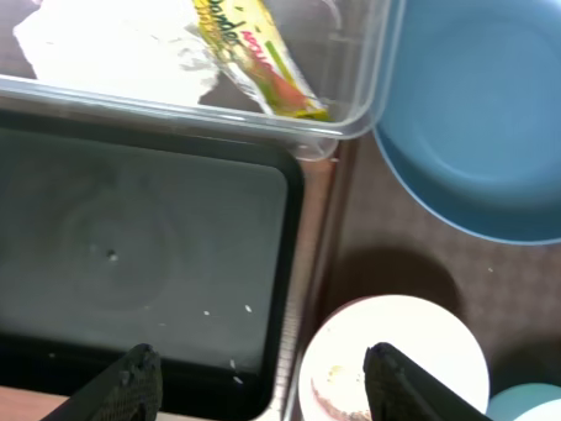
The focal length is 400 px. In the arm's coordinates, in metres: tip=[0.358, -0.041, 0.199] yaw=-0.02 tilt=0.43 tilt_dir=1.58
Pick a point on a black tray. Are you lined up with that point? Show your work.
Black tray: pixel (96, 238)
Spot straight below the gripper: (260, 261)
Offset right in the image ~ -0.125 m
Offset up in the image ~ 0.015 m
Image right, in the arm's axes = (cos(yaw), sin(yaw)) = (cos(-0.02), sin(-0.02)) = (1.000, -0.020)
Image up, in the arm's axes = (-sin(yaw), cos(yaw)) = (0.020, 1.000)
Move = offset right * image right + offset up * image up = -0.125 * (1.000, -0.020) + 0.015 * (0.020, 1.000) = (-0.125, 0.017) m
New position = tip + move = (0.358, -0.041) + (-0.125, 0.017) = (0.233, -0.024) m
Distance to move = sqrt((-0.125)**2 + 0.017**2) = 0.126 m
Lined up (within 0.02 m)? 0.126 >= 0.02, so no
